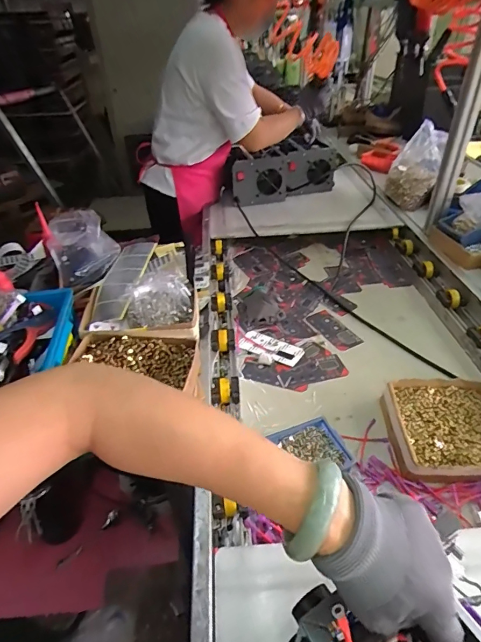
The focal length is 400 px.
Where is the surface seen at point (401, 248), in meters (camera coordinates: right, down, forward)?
(0.477, -0.216, 1.178)

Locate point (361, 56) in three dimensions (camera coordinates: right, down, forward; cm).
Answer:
(60.1, -130.6, 196.5)

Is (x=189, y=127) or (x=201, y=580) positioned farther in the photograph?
(x=189, y=127)

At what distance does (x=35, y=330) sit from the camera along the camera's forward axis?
29.39 inches

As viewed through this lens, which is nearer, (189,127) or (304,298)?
(304,298)

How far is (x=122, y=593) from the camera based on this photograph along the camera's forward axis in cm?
108.2

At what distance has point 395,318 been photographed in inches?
39.02

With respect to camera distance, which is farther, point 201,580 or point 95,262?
point 95,262

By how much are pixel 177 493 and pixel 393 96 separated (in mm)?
1838

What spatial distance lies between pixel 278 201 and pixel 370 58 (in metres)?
1.166

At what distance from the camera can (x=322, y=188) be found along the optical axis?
140.6 centimetres

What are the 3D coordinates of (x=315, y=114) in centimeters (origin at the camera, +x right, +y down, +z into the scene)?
(24.3, -67.0, 129.2)

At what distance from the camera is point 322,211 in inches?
51.15

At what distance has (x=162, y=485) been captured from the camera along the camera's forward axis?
0.869 meters

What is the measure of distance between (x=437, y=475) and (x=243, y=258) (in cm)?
84.1

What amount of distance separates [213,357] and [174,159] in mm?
769

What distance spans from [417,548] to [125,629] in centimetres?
106.4

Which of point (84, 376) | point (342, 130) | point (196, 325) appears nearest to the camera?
point (84, 376)

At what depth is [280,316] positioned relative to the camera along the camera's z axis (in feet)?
3.163

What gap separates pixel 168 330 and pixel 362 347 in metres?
0.443

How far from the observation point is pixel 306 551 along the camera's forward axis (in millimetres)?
264

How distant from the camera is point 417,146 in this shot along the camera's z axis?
4.385 ft

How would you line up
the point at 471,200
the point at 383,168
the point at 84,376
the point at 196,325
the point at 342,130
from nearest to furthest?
the point at 84,376, the point at 196,325, the point at 471,200, the point at 383,168, the point at 342,130
